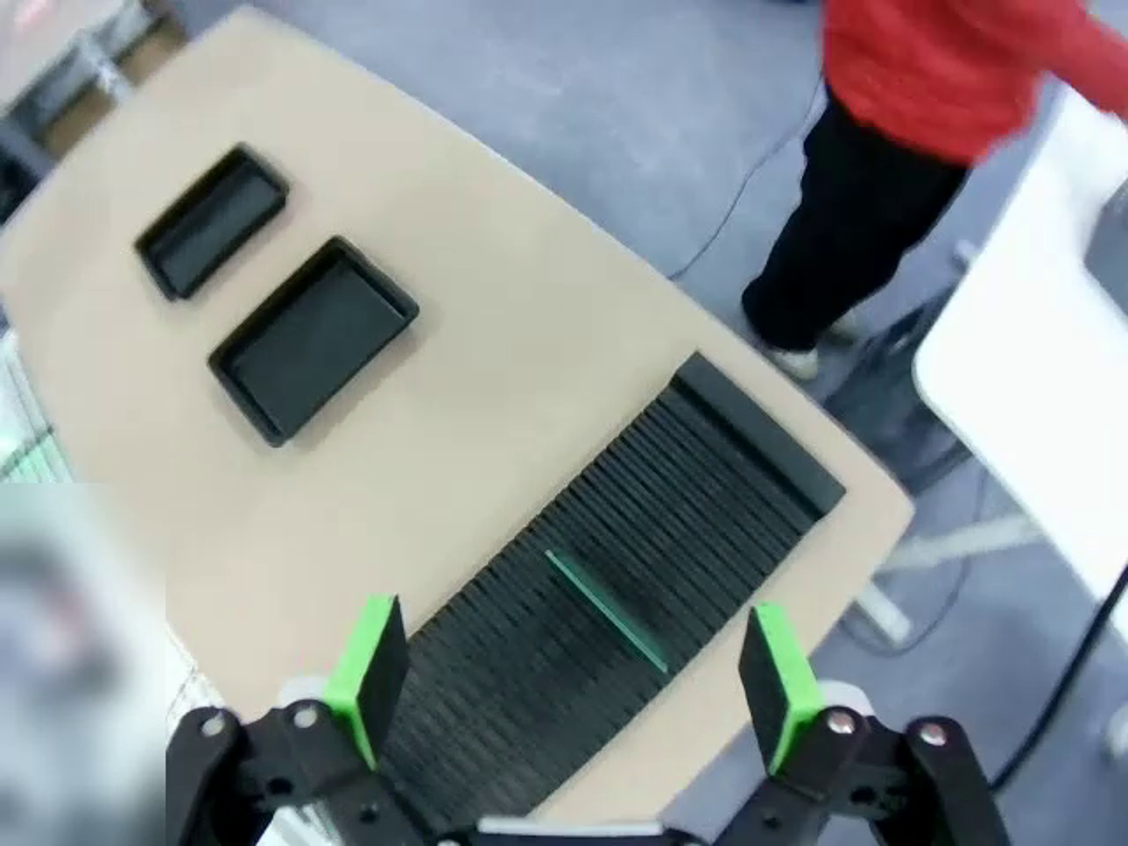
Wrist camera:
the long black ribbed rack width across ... 7 inches
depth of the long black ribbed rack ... 21 inches
